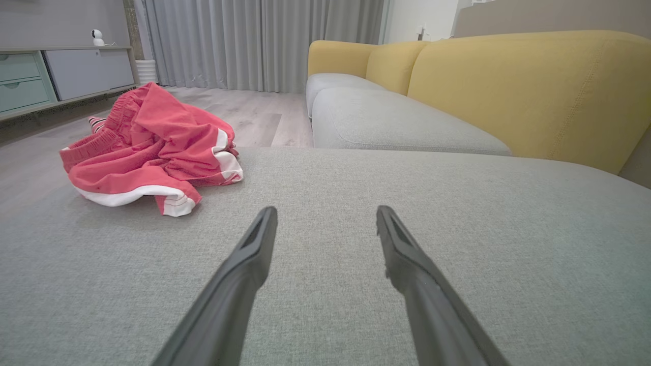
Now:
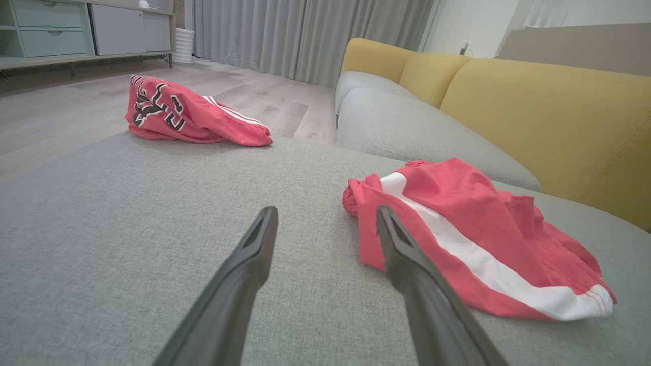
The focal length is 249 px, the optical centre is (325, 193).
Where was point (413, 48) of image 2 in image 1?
[373, 41]
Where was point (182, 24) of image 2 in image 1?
[141, 56]
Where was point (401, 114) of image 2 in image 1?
[368, 106]
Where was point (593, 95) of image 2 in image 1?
[542, 56]
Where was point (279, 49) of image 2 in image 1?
[243, 64]
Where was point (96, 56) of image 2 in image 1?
[59, 101]
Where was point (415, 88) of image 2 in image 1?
[381, 79]
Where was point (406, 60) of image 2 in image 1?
[368, 54]
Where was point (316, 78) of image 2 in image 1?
[285, 86]
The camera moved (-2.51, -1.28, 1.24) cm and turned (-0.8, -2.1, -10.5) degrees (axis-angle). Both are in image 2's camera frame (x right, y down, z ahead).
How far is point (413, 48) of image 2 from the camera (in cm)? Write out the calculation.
Same point in image 1: (373, 41)
Lens distortion: small
Without the rotation = (373, 41) rotated by (0.8, 2.1, 10.5) degrees = (411, 47)
Disparity in x = 411 − 413 = -2 px, too small to triangulate
Depth ≈ 338.2 cm
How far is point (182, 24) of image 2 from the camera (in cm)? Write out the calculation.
Same point in image 1: (141, 56)
Lens distortion: too large to triangulate
Depth ≈ 276.5 cm
